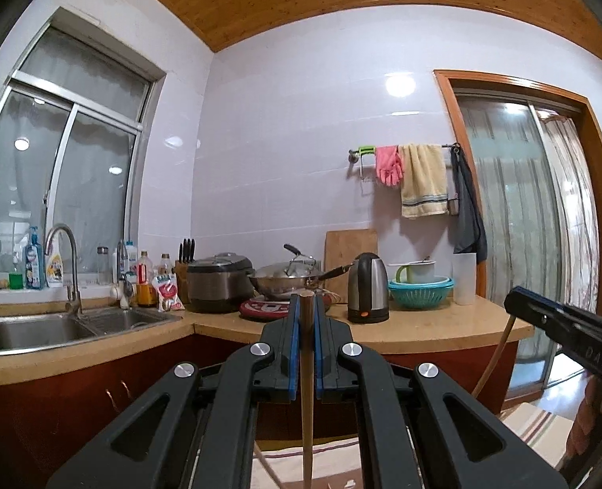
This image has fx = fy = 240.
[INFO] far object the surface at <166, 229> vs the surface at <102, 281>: surface at <166, 229>
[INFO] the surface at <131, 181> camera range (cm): 119.3
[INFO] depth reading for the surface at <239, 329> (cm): 75.6
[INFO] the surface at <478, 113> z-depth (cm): 111.1
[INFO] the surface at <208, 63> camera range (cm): 163.7
